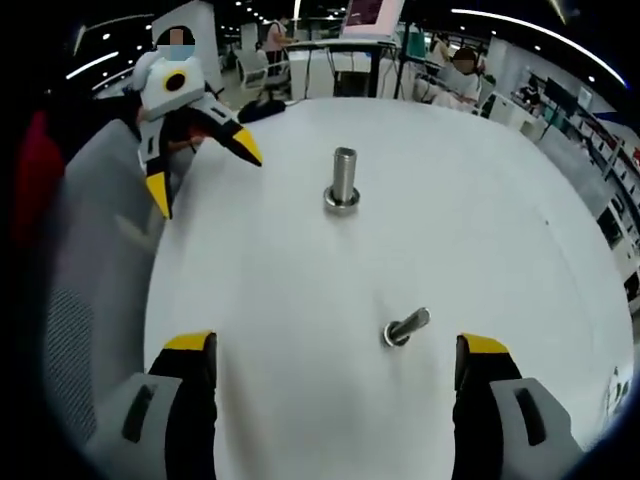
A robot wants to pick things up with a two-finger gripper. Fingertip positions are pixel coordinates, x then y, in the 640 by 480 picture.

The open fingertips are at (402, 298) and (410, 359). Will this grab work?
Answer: Yes

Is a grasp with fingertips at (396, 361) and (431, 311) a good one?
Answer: Yes

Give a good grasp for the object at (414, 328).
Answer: [[398, 354], [412, 304]]

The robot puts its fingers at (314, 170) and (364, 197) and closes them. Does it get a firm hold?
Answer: Yes

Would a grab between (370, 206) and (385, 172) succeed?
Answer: No

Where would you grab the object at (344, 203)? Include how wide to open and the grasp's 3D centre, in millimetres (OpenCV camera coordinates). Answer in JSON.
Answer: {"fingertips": [[320, 178], [366, 182]], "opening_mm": 43, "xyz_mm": [15, -60, 191]}

